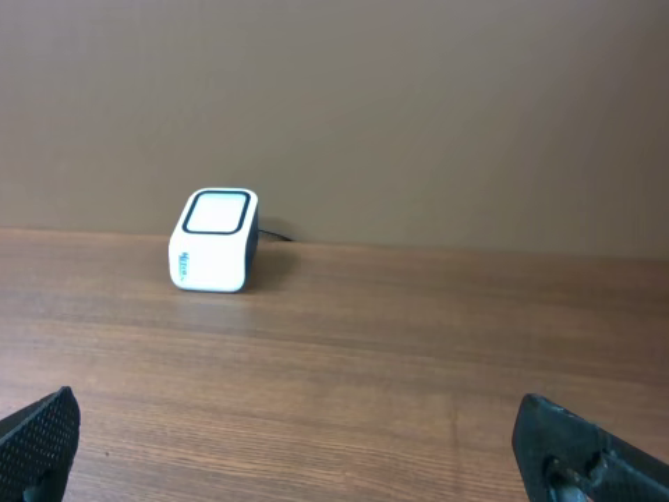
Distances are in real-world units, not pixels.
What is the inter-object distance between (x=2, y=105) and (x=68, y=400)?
70.6 cm

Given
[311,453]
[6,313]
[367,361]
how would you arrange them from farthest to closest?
[6,313] > [367,361] > [311,453]

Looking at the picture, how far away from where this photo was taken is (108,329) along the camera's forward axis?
44.3cm

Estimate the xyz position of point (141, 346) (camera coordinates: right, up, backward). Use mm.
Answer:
(-185, -91, -418)

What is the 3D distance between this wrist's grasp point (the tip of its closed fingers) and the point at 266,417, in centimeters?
27.0

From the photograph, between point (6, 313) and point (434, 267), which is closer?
point (6, 313)

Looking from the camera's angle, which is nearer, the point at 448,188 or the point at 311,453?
the point at 311,453

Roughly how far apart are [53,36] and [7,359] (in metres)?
0.420

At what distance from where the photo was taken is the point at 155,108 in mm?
587

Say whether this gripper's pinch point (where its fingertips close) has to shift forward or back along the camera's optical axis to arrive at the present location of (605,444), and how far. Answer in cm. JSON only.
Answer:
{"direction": "back", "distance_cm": 2.1}

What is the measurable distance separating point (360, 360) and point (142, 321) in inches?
9.02

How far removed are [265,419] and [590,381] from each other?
274mm

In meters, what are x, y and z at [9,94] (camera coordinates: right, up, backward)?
(-0.458, 0.221, -0.595)

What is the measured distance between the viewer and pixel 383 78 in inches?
21.65

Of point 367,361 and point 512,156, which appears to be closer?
point 367,361

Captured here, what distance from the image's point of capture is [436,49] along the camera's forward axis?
53.1 cm

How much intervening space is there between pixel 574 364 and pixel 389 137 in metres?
0.326

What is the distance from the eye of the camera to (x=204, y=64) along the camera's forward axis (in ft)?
1.833

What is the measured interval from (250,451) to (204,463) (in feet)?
0.106

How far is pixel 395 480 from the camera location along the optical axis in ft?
0.984

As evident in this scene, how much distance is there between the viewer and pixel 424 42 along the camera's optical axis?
52.9 centimetres

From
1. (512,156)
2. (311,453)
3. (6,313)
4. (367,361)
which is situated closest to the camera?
(311,453)

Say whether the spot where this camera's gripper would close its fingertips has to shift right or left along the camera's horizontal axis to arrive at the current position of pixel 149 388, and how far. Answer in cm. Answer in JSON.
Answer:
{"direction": "left", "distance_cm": 14.7}

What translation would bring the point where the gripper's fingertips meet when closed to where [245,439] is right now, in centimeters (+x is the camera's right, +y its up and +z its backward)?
(-5.6, -10.2, -22.9)

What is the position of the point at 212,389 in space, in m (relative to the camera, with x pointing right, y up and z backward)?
(-0.102, -0.116, -0.370)

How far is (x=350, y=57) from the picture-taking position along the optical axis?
0.542 meters

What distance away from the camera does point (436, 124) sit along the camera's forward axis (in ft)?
1.861
